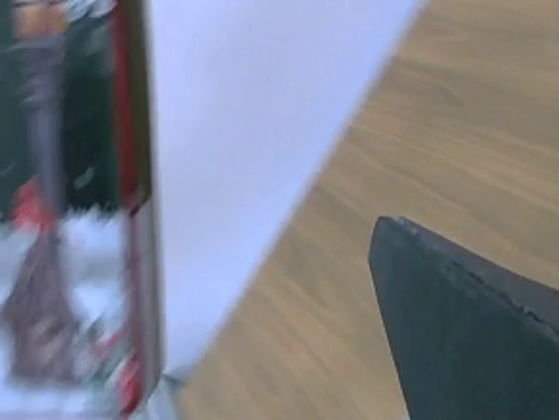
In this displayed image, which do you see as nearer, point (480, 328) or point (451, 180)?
point (480, 328)

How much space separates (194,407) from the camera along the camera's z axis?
2.557 feet

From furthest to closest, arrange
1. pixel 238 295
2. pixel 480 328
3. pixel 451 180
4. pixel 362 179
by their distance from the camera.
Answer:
pixel 238 295 → pixel 362 179 → pixel 451 180 → pixel 480 328

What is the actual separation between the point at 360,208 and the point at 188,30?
0.941 ft

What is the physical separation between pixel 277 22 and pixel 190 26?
100 millimetres

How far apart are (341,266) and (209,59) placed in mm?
297

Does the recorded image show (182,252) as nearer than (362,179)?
No

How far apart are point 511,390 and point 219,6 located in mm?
761

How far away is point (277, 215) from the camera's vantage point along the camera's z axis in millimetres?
831

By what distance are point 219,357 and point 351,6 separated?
414mm

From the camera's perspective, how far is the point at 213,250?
0.892 metres

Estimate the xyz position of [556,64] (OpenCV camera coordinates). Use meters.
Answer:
(0.194, -0.104, 0.563)

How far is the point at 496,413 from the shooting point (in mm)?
108

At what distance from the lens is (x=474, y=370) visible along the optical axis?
11.2 cm

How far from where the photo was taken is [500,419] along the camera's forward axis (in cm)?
10.6

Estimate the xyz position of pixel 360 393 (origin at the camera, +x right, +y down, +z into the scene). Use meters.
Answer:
(0.056, 0.132, 0.589)

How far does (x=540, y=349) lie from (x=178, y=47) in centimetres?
76.5

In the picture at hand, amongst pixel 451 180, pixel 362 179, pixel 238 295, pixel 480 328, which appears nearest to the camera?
pixel 480 328

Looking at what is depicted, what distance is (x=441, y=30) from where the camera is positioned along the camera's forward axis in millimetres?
699

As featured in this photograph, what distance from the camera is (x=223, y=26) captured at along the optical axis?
825 mm

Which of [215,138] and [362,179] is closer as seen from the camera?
[362,179]

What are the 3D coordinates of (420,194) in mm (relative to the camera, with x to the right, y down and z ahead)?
(109, -14, 628)

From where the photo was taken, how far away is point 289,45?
2.821 feet
